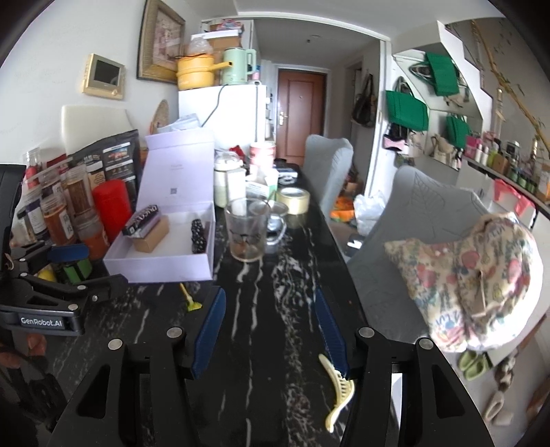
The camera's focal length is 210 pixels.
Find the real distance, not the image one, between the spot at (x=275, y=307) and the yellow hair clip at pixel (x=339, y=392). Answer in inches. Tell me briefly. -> approx 6.8 inches
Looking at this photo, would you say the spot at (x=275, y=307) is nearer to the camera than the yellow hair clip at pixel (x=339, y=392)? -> no
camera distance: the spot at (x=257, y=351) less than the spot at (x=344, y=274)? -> yes
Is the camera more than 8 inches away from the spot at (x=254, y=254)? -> yes
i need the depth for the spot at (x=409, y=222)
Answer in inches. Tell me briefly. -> Roughly 18.0 inches.
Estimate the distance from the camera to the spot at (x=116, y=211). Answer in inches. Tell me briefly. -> 16.6 inches, roughly.
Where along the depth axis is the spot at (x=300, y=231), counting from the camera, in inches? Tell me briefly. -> It's roughly 21.2 inches from the lens.
